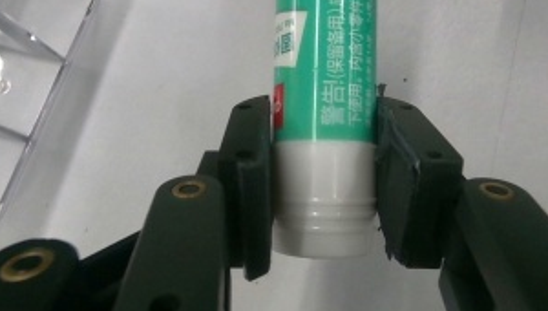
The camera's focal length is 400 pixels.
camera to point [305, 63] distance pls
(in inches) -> I'd estimate 3.4 in.
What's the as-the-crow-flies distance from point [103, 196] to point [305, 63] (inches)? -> Just about 5.0 in.
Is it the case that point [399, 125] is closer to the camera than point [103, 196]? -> yes
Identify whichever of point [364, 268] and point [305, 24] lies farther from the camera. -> Point [364, 268] is more distant.
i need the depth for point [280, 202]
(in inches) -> I'd say 3.5 in.
